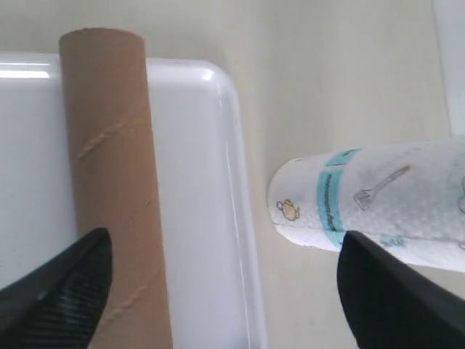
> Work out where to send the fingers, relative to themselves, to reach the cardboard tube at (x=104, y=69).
6.8 cm to the left; 4.9 cm up; 10.2 cm forward.
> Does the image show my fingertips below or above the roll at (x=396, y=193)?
Below.
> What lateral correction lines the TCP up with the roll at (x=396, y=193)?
9.6 cm to the right.
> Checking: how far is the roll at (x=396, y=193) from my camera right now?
20.7 cm.
